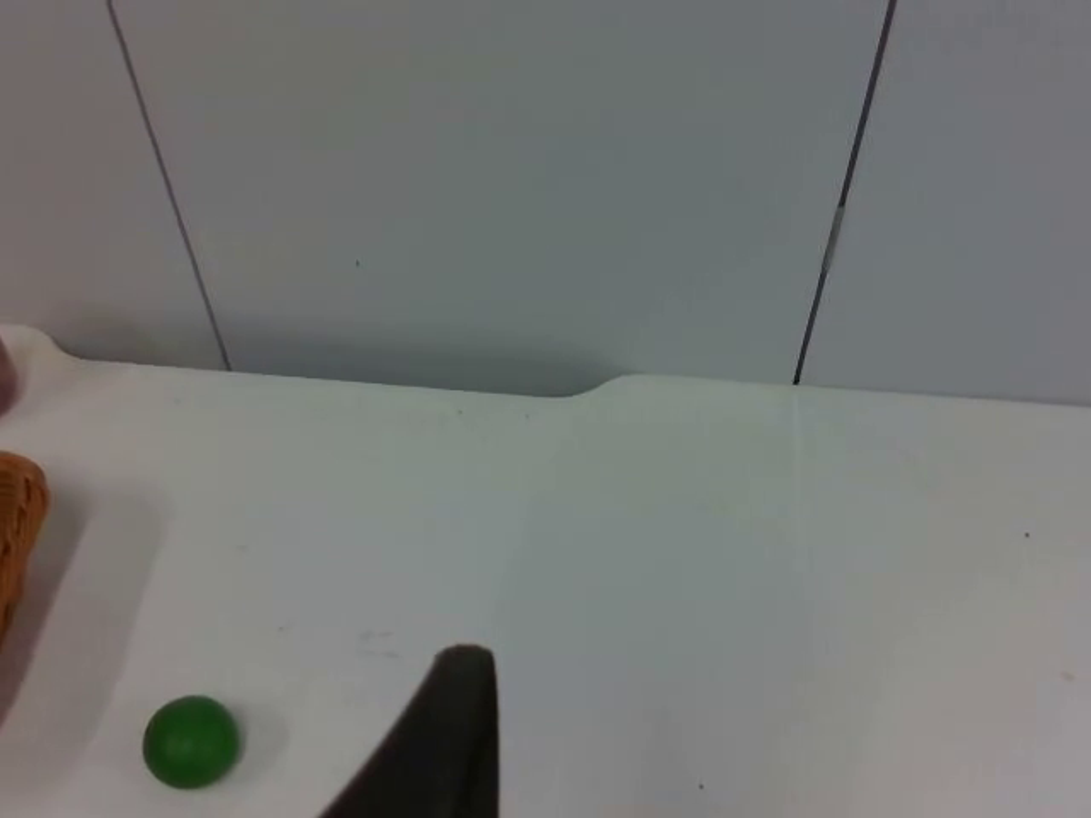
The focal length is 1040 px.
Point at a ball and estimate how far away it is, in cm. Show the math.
Position in the image: (190, 740)
Edges: (144, 743), (244, 743)
Size in pixels = 244 - 144 = 100 px
True size ≈ 4.7 cm
Distance from the camera = focal length · true size / size in pixels = 1040 · 4.7 / 100 = 48.9 cm
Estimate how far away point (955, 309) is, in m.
0.651
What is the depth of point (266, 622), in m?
0.586
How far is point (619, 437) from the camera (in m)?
0.686
